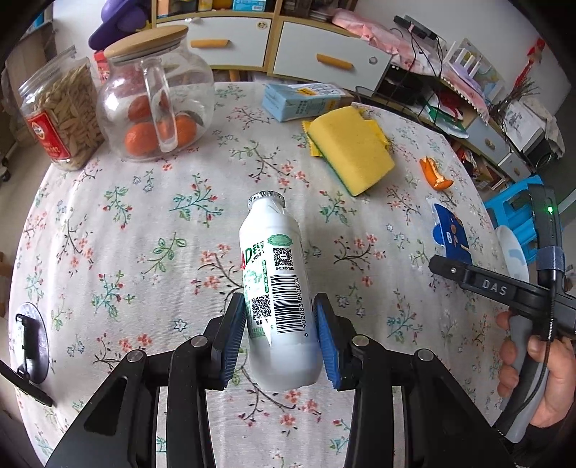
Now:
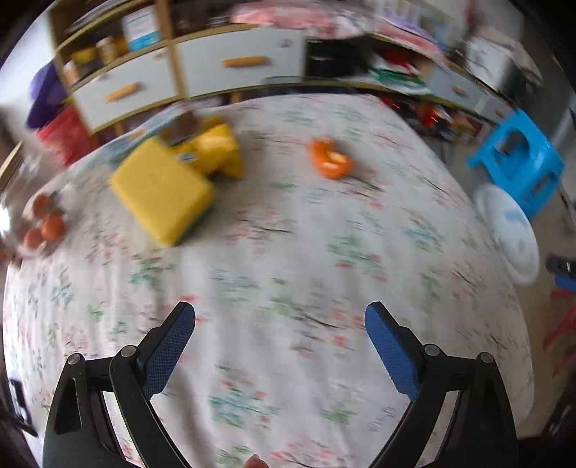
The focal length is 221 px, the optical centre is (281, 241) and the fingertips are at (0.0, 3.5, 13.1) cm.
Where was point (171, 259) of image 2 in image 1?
[352, 205]
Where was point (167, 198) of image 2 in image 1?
[370, 160]
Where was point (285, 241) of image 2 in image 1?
[418, 218]
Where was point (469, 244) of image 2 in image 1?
[494, 256]
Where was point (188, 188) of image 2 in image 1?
[385, 158]
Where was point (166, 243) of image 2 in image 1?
[351, 192]
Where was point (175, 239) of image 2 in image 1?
[361, 192]
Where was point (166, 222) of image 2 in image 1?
[369, 176]
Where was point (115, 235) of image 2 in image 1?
[289, 167]
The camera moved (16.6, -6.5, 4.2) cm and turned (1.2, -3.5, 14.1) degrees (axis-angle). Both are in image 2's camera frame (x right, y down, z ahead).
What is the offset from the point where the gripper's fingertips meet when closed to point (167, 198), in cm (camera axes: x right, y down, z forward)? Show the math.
Same point in image 1: (370, 160)
Lens distortion: too large to triangulate
Depth by eye ≈ 15.1 cm
Right of the camera ≈ -8.8 cm
Down from the camera ≈ -3.3 cm
From the fingertips = (right, down, depth) - fingertips = (-8.8, -3.3, 15.1) - (0.0, 3.5, 13.1) = (-8.8, -6.8, 2.0) cm
Between the fingers? no
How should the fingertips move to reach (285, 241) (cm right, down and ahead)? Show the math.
Same point in image 1: (418, 218)
Lens distortion: too large to triangulate
Depth by eye ≈ 17.8 cm
Right of the camera = (x - centre x) · depth / focal length = (285 - 281) · 17.8 / 221 = 0.3 cm
Down from the camera = (y - centre y) · depth / focal length = (241 - 241) · 17.8 / 221 = 0.0 cm
From the fingertips = (right, down, depth) - fingertips = (0.3, 0.0, 17.8) - (0.0, 3.5, 13.1) = (0.3, -3.5, 4.7) cm
Between the fingers? no
